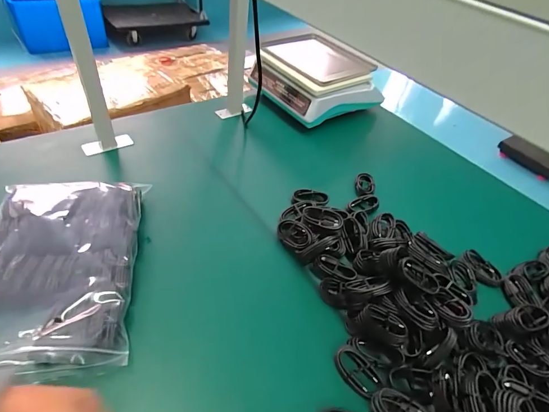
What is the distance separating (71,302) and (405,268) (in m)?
0.48

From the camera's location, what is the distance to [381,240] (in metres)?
0.59

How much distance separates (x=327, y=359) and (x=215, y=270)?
9.76 inches

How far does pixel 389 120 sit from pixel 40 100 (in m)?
1.35

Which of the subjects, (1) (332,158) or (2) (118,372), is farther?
(1) (332,158)

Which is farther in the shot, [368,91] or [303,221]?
[368,91]

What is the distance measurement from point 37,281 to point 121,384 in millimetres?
205

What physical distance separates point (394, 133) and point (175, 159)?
61.3 cm

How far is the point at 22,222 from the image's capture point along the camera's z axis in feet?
1.70

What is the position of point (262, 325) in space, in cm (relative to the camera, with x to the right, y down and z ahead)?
(-2.1, 20.3, 55.5)

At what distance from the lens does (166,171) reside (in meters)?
0.74

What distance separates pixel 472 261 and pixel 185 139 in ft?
2.22

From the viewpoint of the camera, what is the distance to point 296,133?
2.903ft

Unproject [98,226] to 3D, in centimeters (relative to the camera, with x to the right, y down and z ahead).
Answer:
(-28.3, 3.3, 52.7)

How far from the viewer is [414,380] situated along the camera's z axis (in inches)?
17.84

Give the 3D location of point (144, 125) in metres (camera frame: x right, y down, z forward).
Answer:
(-0.327, -0.202, 0.833)

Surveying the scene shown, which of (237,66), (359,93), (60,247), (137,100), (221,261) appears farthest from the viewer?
(137,100)

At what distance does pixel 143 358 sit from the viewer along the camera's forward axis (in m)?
0.54

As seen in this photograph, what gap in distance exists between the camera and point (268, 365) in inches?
20.18

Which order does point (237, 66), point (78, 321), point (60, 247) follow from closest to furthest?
point (78, 321) → point (60, 247) → point (237, 66)

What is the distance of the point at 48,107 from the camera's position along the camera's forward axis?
1.30 meters

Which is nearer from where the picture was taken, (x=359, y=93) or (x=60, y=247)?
(x=60, y=247)

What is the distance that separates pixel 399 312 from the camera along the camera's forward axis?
49.6 centimetres
